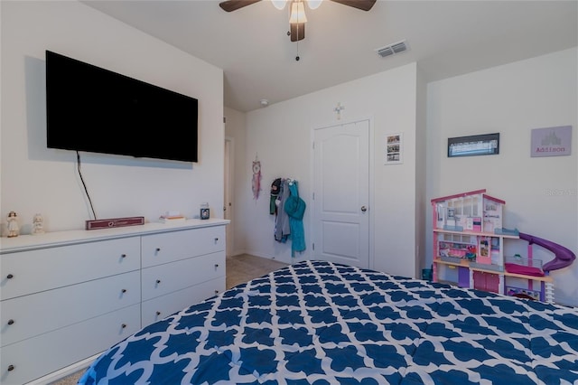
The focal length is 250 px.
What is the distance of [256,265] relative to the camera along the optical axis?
3.93 metres

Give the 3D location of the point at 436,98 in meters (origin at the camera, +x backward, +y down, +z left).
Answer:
(-3.32, -1.25, -1.96)

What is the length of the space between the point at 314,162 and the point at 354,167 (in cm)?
64

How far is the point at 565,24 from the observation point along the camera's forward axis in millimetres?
2203

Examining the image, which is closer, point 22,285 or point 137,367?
point 137,367

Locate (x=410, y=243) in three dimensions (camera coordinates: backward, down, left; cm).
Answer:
(-292, 60, -142)

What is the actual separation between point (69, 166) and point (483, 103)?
4.28 meters

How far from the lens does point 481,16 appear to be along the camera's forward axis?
2.10m

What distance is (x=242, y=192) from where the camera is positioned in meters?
4.67

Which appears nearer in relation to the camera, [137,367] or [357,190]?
[137,367]

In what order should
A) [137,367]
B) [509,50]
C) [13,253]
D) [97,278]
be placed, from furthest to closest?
[509,50] > [97,278] > [13,253] > [137,367]

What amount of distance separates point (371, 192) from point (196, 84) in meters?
2.46

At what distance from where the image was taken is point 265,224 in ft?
14.3

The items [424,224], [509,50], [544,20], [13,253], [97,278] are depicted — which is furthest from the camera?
[424,224]

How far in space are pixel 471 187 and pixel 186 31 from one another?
360cm

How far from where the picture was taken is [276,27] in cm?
225

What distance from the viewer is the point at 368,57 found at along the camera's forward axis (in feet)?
9.07

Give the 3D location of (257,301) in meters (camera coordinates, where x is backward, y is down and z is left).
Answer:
(-1.35, 0.59, 0.17)

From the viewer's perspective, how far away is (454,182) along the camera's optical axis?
3.21 meters

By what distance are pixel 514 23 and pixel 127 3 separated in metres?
3.25

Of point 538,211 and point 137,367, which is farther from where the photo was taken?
point 538,211

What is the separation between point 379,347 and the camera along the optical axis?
0.98 metres

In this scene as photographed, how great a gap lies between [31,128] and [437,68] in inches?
154
